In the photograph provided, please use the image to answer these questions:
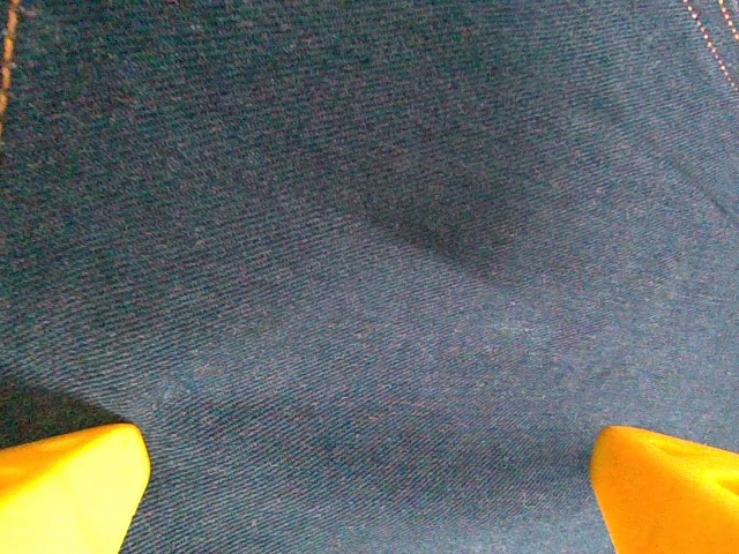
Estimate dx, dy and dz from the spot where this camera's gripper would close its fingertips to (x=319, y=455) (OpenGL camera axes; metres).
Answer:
(-0.011, -0.009, -0.018)

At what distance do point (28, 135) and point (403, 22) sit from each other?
73mm

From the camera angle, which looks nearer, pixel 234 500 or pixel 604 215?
pixel 234 500

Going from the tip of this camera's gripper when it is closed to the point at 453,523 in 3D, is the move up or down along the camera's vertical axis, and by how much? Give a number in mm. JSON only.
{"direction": "down", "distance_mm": 36}

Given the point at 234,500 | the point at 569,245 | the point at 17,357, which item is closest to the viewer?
the point at 17,357

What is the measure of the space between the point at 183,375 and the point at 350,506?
5.6cm

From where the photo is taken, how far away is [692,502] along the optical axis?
6.7 centimetres

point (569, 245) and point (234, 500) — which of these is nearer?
point (234, 500)

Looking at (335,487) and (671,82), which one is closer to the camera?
(335,487)

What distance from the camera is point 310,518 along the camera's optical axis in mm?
112

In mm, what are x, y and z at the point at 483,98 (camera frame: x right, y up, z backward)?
(29, 44, -109)

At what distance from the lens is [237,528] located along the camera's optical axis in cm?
10.4

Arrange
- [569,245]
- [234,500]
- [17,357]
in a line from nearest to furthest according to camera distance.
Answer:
[17,357]
[234,500]
[569,245]

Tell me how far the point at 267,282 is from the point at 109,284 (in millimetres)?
30

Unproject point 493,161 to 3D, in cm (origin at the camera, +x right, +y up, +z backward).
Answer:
(3.3, 3.0, -11.5)

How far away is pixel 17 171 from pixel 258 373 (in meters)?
0.058

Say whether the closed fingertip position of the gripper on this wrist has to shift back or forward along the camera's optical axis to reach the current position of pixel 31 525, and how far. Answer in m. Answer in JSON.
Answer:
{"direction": "back", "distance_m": 0.028}

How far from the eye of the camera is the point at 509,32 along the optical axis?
0.106 m

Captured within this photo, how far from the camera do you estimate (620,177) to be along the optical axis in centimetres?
13.7

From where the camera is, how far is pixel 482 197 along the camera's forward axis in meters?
0.116

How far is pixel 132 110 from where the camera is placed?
0.256 feet

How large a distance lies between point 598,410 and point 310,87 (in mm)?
142

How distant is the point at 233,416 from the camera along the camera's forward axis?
4.00 inches

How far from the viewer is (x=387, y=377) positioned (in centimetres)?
11.8

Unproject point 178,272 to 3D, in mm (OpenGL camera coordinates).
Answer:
(-36, 2, -88)

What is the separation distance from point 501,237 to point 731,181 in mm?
111

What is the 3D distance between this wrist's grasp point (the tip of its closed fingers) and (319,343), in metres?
0.026
